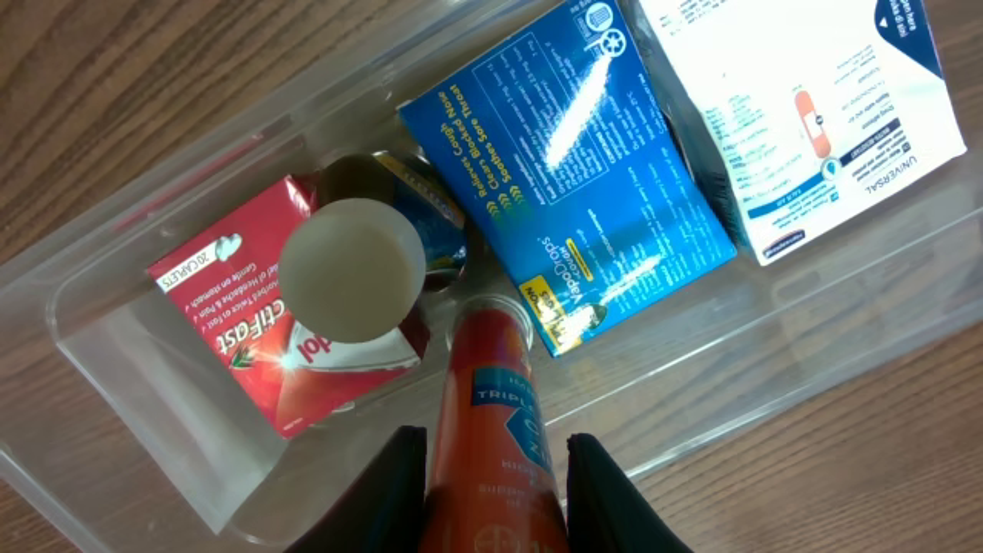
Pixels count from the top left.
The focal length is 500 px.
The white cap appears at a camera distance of 10.0cm.
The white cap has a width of 3.2cm.
